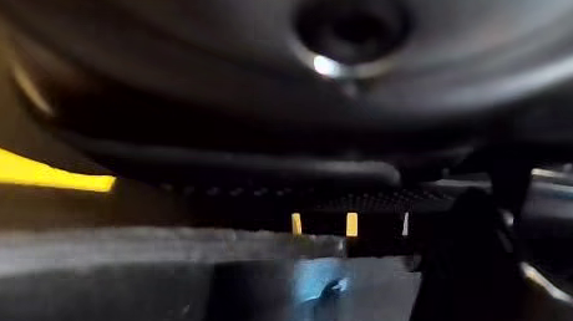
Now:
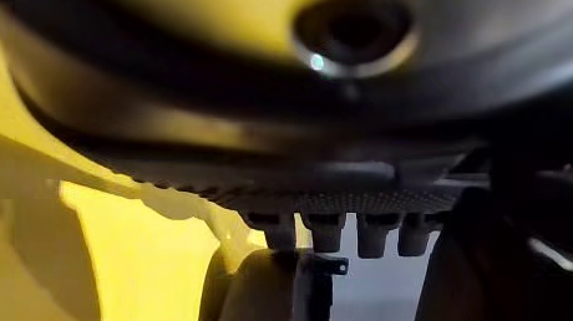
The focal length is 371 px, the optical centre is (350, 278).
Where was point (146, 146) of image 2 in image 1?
on the gripper
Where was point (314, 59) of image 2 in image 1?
moved
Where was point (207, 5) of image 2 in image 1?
moved
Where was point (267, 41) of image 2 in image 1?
moved
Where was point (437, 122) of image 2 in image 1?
on the gripper
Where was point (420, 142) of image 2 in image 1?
on the gripper
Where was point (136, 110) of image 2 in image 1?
on the gripper
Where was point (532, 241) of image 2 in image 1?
on the gripper
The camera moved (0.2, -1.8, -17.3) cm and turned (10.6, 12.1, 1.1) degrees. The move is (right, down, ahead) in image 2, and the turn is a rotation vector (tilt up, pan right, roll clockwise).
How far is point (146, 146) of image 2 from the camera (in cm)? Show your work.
Match in image 1: it moves with the camera, so can't triangulate
Depth by eye ≈ 5.6 cm
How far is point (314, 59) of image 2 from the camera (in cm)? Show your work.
Match in image 1: it moved, so can't triangulate
Depth by eye ≈ 4.6 cm
